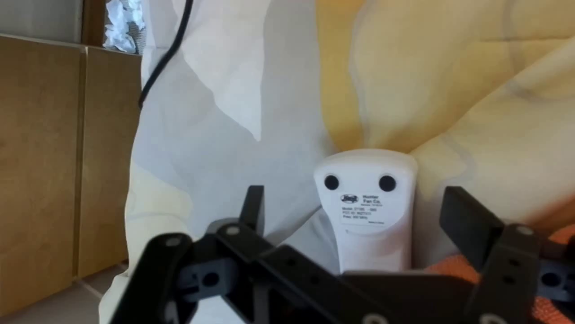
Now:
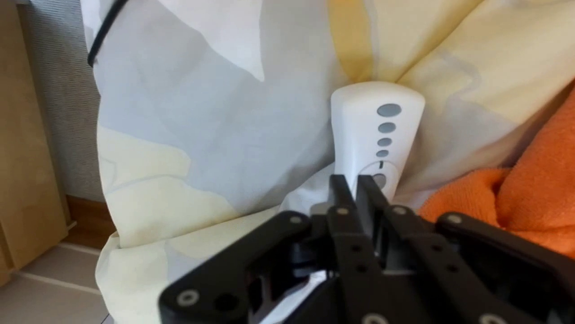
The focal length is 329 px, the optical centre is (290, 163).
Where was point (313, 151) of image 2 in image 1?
[298, 217]
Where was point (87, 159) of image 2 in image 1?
hidden
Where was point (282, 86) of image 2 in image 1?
[275, 148]
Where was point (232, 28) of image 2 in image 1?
[238, 90]
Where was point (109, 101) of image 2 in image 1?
[139, 140]
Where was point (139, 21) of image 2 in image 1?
[171, 77]
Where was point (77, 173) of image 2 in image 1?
hidden
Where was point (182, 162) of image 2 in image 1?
[185, 204]
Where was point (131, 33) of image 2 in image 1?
[164, 86]
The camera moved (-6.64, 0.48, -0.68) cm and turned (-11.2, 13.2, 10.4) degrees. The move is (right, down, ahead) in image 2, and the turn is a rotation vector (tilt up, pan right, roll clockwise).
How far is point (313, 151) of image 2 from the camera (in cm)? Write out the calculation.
Match in image 1: (298, 217)
Lens distortion: small
Without the rotation = (298, 217) rotated by (11.2, -13.2, -10.4) degrees = (226, 157)
Shift in x = 226 - 313 = -87 px
Pixels from centre = 226 - 290 = -64 px
Depth = (focal length × move right - pixels from centre × move ahead) / shift = (329 × (-6.64) - (-64) × (-0.68)) / (-87) = (-2184.56 - 43.52) / (-87) = -2228.08 / (-87) = 25.6 cm
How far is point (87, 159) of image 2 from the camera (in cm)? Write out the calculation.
Match in image 1: hidden, so can't triangulate
Estimated depth ≈ 119.6 cm
